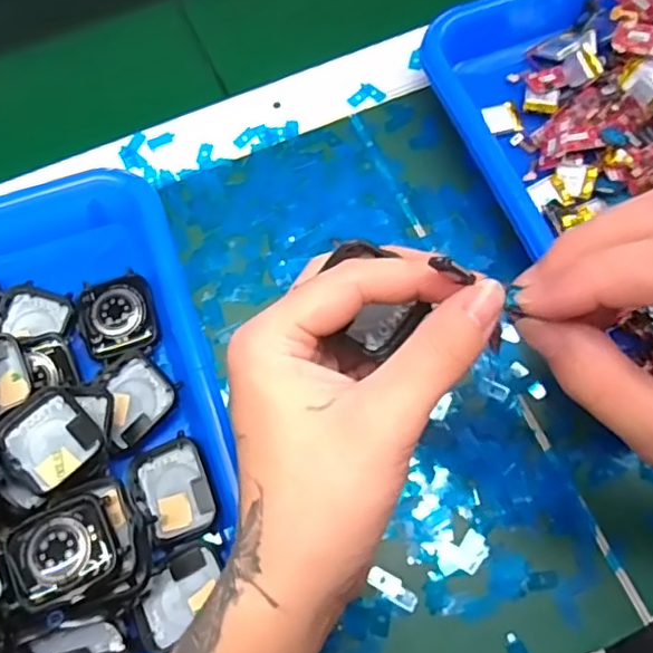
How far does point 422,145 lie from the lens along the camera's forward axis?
376 mm

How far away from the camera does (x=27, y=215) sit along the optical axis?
1.092ft

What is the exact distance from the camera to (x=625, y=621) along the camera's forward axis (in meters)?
0.290

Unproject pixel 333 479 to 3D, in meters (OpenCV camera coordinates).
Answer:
(0.002, 0.047, 0.195)

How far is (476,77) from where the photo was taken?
38.5 centimetres

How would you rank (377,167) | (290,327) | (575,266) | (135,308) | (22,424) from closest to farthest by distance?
(575,266) → (290,327) → (22,424) → (135,308) → (377,167)

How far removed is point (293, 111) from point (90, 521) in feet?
0.826

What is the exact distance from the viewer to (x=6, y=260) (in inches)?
13.00

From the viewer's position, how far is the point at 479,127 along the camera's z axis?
34.6 cm

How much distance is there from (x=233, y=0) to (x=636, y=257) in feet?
1.503

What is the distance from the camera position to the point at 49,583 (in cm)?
24.7

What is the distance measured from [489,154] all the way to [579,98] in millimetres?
75

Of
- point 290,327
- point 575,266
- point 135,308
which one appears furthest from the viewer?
point 135,308

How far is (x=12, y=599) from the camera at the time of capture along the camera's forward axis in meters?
0.248

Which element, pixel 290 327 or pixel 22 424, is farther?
pixel 22 424

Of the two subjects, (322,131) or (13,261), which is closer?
(13,261)

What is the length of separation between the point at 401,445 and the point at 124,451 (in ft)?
0.524

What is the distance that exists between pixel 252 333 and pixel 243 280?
0.132 metres

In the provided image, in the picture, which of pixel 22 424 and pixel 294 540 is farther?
pixel 22 424

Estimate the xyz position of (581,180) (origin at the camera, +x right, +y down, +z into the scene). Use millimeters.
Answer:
(133, -76, 347)

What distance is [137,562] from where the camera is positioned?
25.8 cm

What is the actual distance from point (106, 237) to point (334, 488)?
21.1 centimetres

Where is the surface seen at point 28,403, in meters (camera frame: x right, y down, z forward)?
(-0.135, 0.035, 0.285)
